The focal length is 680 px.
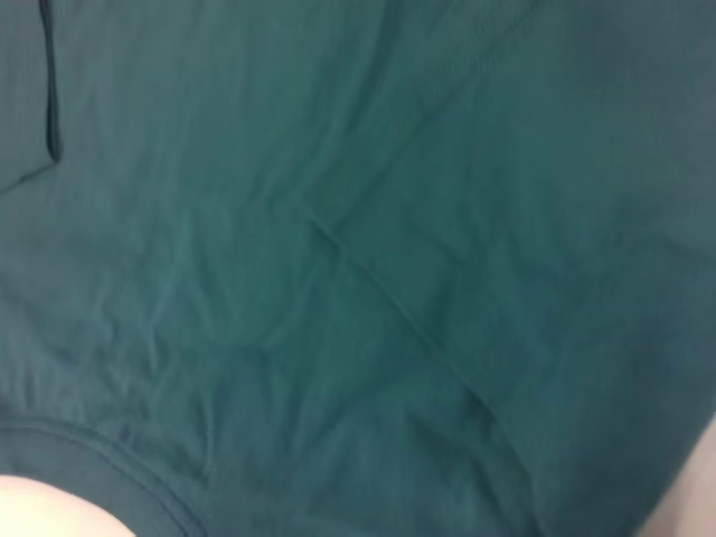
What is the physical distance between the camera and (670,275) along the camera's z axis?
0.645ft

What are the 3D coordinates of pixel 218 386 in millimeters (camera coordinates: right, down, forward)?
(-59, 46, 273)

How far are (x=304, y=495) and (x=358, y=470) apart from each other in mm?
24

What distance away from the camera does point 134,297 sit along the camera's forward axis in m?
0.304

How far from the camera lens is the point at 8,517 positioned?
0.327 m

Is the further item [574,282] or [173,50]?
[173,50]

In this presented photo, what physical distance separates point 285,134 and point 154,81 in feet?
0.283

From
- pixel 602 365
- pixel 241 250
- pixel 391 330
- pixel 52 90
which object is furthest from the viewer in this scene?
pixel 52 90

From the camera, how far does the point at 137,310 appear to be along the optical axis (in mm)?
302

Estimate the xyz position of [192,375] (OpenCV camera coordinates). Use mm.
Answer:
(-71, 43, 280)

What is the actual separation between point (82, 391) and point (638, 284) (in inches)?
9.55

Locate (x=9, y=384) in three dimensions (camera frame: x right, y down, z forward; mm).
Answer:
(-176, 56, 340)

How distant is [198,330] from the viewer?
0.282 metres

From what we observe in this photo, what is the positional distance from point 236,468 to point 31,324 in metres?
0.145

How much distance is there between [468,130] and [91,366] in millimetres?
200

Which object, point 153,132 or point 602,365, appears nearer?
point 602,365

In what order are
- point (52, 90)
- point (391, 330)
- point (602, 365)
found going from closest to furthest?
point (602, 365) < point (391, 330) < point (52, 90)

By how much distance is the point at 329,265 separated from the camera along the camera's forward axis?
25.4 cm

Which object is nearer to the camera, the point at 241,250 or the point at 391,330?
the point at 391,330

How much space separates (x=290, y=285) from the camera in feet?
0.861

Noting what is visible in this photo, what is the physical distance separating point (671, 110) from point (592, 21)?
0.129ft

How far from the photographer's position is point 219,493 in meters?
0.264

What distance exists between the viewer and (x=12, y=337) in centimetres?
34.3
